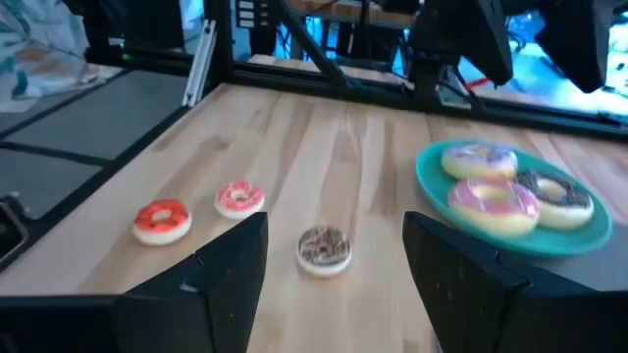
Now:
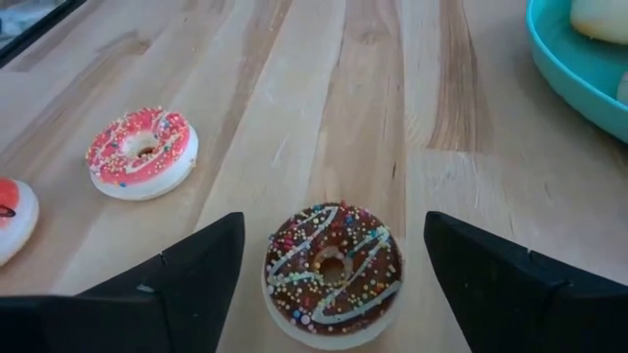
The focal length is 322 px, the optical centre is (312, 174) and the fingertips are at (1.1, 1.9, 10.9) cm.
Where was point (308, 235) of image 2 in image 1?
[316, 235]
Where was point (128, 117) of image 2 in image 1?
[233, 182]
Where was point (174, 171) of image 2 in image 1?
[254, 209]
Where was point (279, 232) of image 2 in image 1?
[303, 234]
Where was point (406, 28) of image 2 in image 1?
[365, 157]
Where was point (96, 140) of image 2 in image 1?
[221, 190]
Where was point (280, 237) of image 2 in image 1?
[304, 235]
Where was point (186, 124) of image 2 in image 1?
[260, 190]
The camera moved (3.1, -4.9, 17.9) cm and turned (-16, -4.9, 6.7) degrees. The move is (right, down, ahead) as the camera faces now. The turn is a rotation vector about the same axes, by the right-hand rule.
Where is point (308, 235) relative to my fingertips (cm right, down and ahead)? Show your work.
In image 1: (316, 235)
Lens distortion: small
With the camera's turn undone = (316, 235) rotated by (16, 4.9, -6.7) degrees = (345, 142)
Disparity in y = 142 - 235 = -93 px
Pixels from centre = 142 - 174 = -32 px
Depth = (focal length × move down - pixels from centre × move ahead) / disparity = (322 × (-4.9) - (-32) × 17.9) / (-93) = (-1577.8 - (-572.8)) / (-93) = -1005 / (-93) = 10.8 cm
Right of the camera = (x - centre x) × depth / focal length = (308 - 312) × 10.8 / 322 = -0.1 cm
Down from the camera = (y - centre y) × depth / focal length = (235 - 174) × 10.8 / 322 = 2.0 cm
Offset = (right, down, depth) - fingertips = (-0.1, 2.0, 10.8) - (1.1, 1.9, 10.9) = (-1.2, 0.1, -0.1) cm
Between the fingers? yes
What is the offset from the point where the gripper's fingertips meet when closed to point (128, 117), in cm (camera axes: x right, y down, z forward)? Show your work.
In image 1: (233, 182)
Lens distortion: small
With the camera's turn undone = (233, 182) rotated by (16, 4.9, -6.7) degrees = (256, 99)
Disparity in x = 256 - 128 = 128 px
Pixels from centre = 256 - 312 = -56 px
Depth = (focal length × move right - pixels from centre × move ahead) / disparity = (322 × 3.1 - (-56) × 17.9) / 128 = (998.2 - (-1002.4)) / 128 = 2000.6 / 128 = 15.6 cm
Right of the camera = (x - centre x) × depth / focal length = (128 - 312) × 15.6 / 322 = -8.9 cm
Down from the camera = (y - centre y) × depth / focal length = (117 - 174) × 15.6 / 322 = -2.8 cm
Offset = (right, down, depth) - fingertips = (-8.9, -2.8, 15.6) - (1.1, 1.9, 10.9) = (-10.0, -4.7, 4.7) cm
Between the fingers? no
